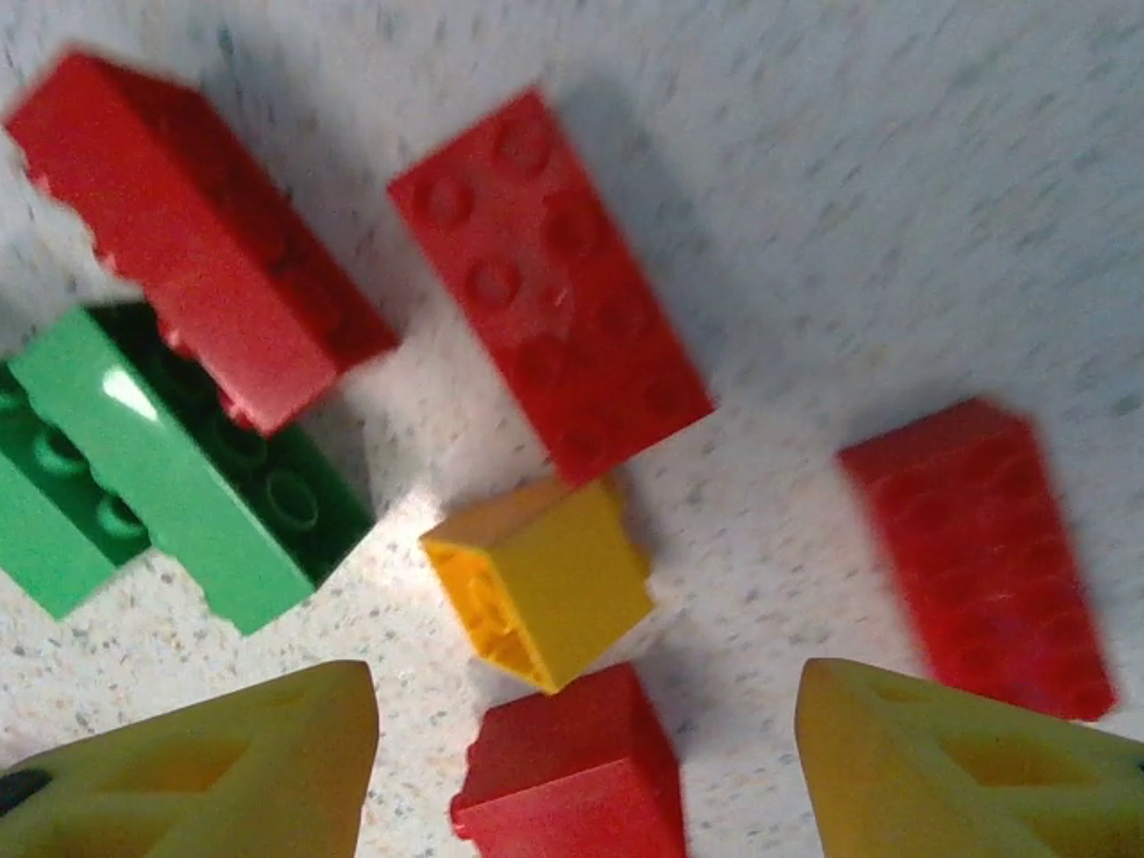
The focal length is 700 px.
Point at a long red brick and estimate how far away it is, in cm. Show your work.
Position in the image: (546, 288)
Endpoints: (459, 135), (648, 445)
Span in pixels = sqrt((648 - 459)**2 + (445 - 135)**2) = 363 px
Physical span ~ 6.2 cm
Depth = focal length * physical span / span in pixels = 700 * 6.2 / 363 = 12.0 cm
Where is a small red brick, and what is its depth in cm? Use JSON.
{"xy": [572, 771], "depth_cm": 13.5}
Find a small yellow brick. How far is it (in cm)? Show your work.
Position in the image: (546, 580)
Endpoints: (509, 494), (590, 667)
Span in pixels = sqrt((590 - 509)**2 + (667 - 494)**2) = 191 px
Physical span ~ 3.8 cm
Depth = focal length * physical span / span in pixels = 700 * 3.8 / 191 = 13.9 cm
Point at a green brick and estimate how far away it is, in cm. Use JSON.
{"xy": [163, 472], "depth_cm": 12.2}
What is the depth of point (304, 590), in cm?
12.7
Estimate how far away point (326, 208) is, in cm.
13.9
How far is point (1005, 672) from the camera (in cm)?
13.4
